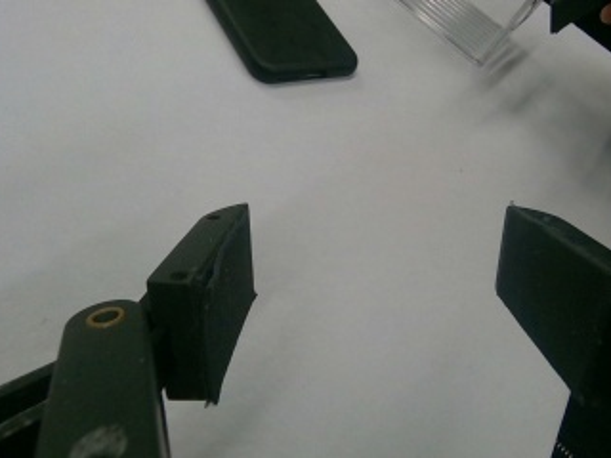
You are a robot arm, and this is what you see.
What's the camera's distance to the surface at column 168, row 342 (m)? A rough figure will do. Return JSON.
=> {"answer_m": 0.07}
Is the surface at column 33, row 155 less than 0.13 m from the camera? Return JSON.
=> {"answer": false}
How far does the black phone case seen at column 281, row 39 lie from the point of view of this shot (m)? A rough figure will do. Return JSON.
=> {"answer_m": 0.26}
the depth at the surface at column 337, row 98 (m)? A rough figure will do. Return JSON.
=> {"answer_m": 0.26}
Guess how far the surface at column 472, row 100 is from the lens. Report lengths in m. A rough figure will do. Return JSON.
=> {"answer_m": 0.31}
